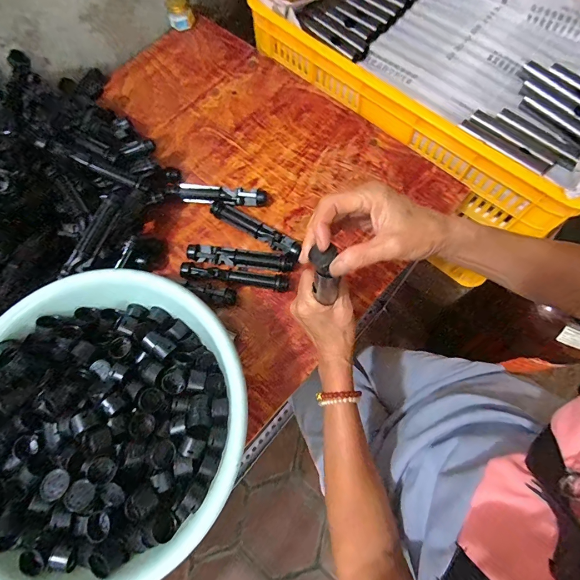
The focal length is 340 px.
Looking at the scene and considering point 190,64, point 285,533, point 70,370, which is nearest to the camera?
point 70,370

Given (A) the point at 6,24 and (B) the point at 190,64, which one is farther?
(B) the point at 190,64

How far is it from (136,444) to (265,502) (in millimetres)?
731

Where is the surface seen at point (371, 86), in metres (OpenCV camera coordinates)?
(0.118, -0.296, 0.498)

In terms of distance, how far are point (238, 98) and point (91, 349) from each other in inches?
17.98

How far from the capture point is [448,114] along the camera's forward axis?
57.4cm

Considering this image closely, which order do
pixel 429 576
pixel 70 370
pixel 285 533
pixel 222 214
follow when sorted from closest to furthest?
pixel 429 576
pixel 70 370
pixel 222 214
pixel 285 533

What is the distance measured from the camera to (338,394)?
0.368m

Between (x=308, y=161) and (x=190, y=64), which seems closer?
(x=308, y=161)

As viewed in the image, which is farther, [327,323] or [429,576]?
[327,323]

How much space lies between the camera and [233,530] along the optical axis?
880 mm

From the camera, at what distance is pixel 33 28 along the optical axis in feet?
1.679

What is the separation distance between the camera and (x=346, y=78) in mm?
519

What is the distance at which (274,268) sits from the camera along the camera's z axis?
0.460 m

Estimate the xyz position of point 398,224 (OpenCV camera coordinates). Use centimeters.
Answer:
(8.9, -5.4, 28.3)

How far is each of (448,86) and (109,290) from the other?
0.624 meters

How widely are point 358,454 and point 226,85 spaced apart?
599 mm

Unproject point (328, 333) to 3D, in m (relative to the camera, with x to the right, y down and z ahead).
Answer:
(0.042, 0.048, 0.378)

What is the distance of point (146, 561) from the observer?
29.7cm

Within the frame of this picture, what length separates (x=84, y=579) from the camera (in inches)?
11.82

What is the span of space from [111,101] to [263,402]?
1.874ft

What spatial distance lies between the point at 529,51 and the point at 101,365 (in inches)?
33.36

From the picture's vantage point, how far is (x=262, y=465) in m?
0.976
